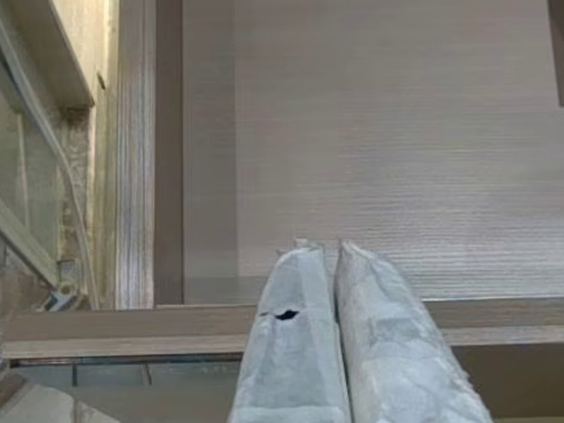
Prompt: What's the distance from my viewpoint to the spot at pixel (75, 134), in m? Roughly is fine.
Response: 0.79

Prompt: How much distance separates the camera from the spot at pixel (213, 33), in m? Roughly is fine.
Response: 0.55

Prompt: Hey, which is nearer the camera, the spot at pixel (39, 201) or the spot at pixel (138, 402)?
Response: spot at pixel (138, 402)

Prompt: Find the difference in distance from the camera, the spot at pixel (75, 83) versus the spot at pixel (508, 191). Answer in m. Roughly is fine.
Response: 0.24

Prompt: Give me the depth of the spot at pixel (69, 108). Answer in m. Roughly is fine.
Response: 0.79

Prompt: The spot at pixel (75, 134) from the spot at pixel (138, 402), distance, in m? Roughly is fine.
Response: 0.50

